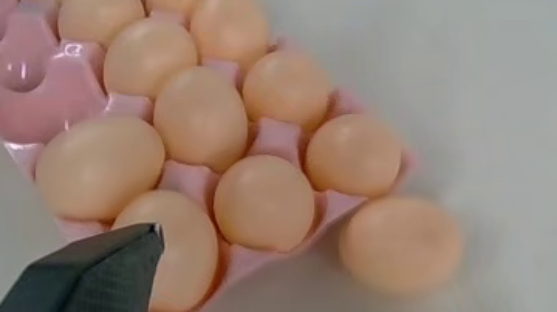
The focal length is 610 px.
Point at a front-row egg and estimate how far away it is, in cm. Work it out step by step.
Position in the image: (191, 254)
Opposite edges: (149, 191), (197, 305)
Apparent size = √((197 - 149)² + (305 - 191)²) = 124 px
True size ≈ 4.5 cm
Depth = focal length · true size / apparent size = 610 · 4.5 / 124 = 22.1 cm
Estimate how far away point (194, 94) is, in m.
0.259
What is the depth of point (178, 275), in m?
0.219
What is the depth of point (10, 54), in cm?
28.5
